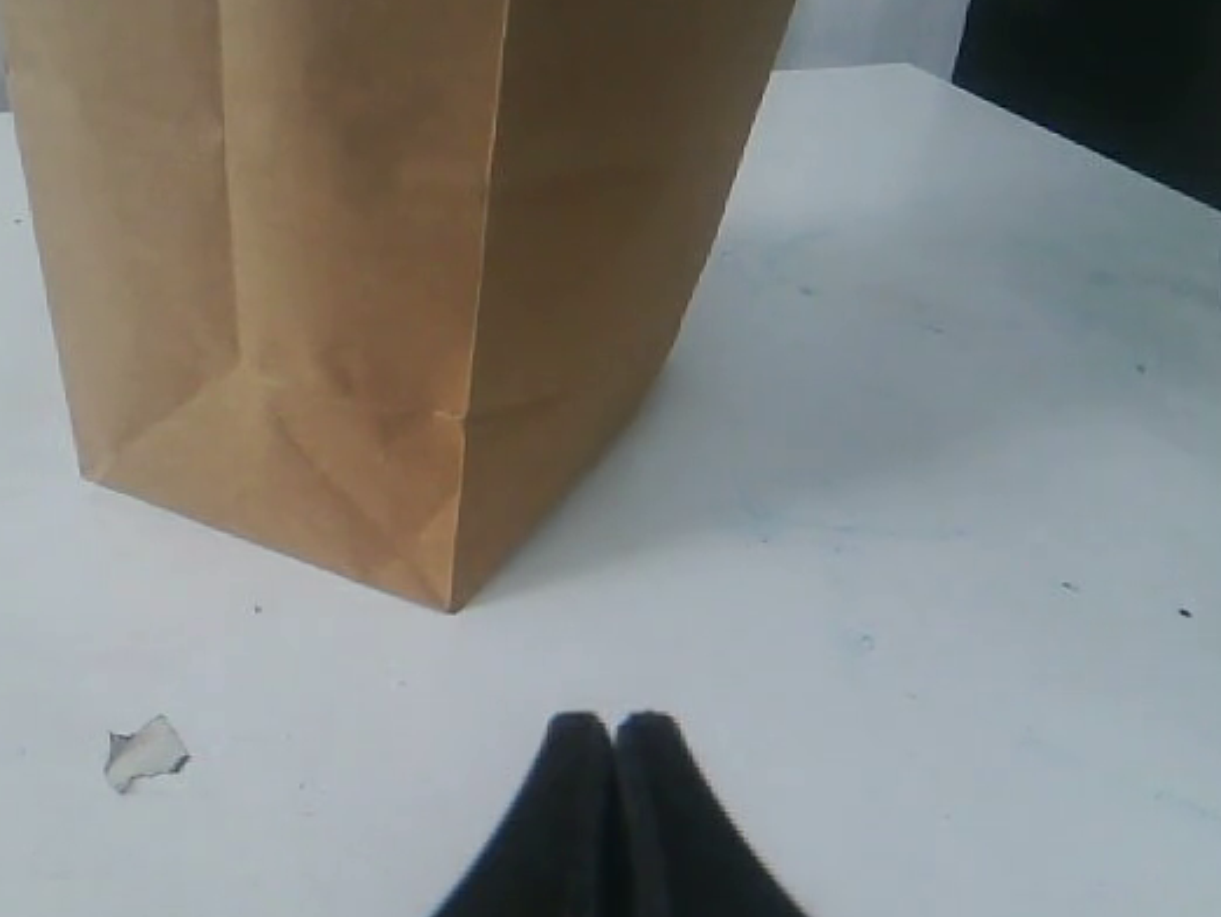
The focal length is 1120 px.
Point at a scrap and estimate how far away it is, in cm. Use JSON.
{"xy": [146, 749], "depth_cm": 24.5}
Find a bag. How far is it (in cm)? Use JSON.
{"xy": [368, 239], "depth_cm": 23.2}
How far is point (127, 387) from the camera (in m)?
0.287
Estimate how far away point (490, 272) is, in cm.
23.0
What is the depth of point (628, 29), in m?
0.227
